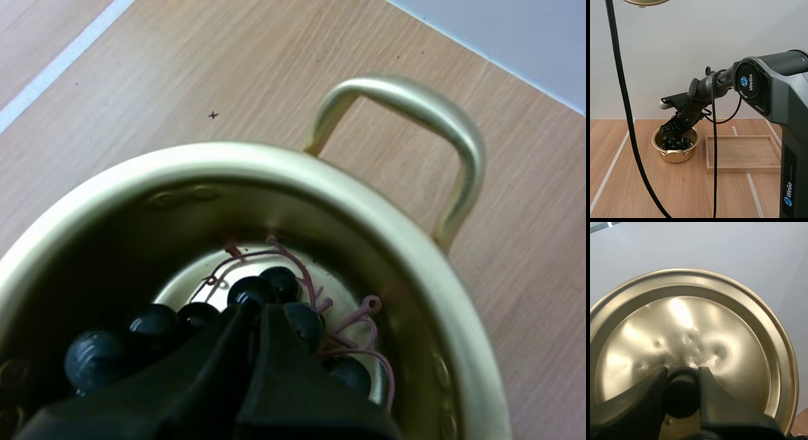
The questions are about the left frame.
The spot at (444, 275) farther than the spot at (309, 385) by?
3.2cm behind.
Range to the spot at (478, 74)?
18.8cm, roughly.
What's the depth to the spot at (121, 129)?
20.5cm, roughly.
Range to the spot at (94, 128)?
Somewhere near 20.7cm.
